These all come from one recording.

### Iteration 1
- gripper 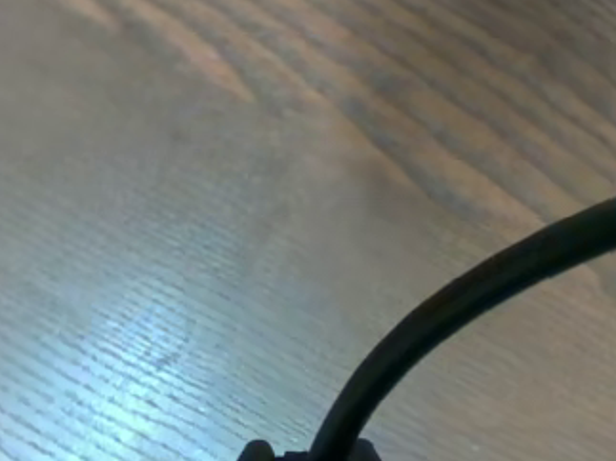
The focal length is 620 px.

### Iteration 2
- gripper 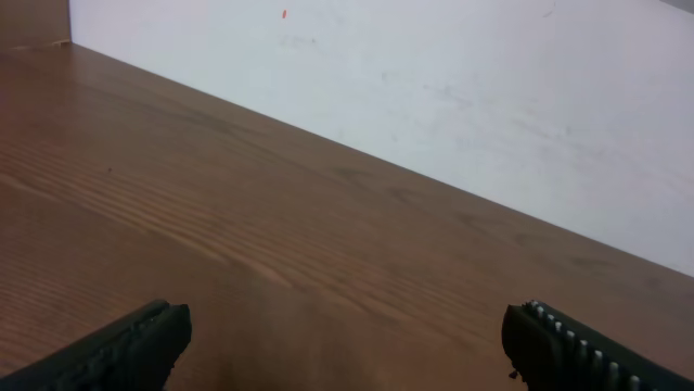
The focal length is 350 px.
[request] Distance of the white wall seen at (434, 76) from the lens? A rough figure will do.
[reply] 549 millimeters.
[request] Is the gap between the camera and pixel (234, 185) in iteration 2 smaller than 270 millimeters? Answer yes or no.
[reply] No.
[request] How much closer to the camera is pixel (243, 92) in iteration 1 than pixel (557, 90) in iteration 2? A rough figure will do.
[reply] 286 millimeters.
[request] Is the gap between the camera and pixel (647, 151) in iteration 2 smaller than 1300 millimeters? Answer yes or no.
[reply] Yes.
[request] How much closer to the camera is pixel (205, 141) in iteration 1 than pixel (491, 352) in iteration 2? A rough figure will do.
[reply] 85 millimeters.
